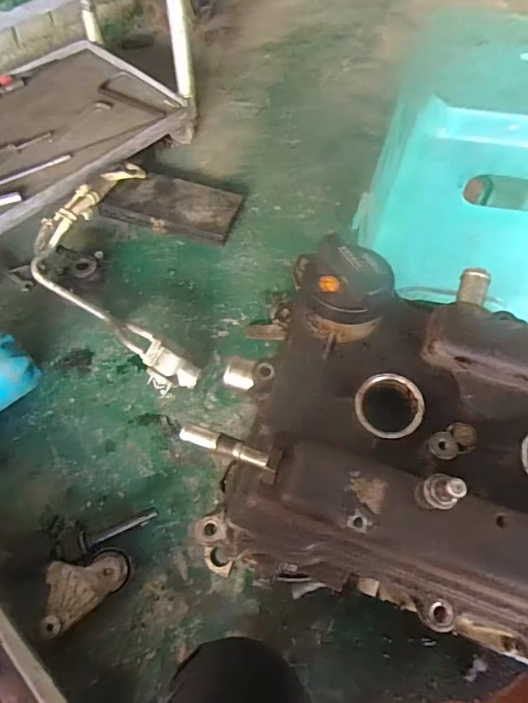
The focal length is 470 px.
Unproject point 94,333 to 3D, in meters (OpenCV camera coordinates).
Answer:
(-0.347, -0.037, 0.969)

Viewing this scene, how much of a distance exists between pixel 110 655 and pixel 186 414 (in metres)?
0.386

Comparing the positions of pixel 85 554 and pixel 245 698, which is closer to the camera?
pixel 245 698

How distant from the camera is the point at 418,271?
797 mm

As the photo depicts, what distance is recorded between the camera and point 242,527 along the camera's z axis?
0.269 m

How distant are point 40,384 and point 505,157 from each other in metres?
0.849

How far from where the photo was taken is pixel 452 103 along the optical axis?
60.8cm

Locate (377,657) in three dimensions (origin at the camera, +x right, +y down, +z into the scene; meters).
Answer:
(0.169, 0.455, 0.696)

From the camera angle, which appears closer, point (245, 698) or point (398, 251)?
point (245, 698)

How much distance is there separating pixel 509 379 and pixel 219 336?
2.423 ft

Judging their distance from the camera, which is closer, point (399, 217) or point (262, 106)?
point (399, 217)

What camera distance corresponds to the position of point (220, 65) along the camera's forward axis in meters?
1.392

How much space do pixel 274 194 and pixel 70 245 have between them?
1.633 feet

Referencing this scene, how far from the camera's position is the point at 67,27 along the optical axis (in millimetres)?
1334

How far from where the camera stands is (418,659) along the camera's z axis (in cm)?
69.1

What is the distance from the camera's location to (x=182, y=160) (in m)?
1.224

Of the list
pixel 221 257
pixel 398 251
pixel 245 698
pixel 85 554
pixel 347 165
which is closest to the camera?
pixel 245 698

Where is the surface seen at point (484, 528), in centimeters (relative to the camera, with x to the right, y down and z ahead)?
(10.2, 8.2, 21.7)

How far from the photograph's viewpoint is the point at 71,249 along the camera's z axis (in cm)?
102.7

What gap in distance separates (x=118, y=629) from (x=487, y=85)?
0.905m

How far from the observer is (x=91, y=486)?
808 millimetres

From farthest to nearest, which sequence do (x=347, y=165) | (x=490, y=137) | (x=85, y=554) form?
(x=347, y=165)
(x=85, y=554)
(x=490, y=137)

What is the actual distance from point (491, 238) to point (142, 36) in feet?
4.522
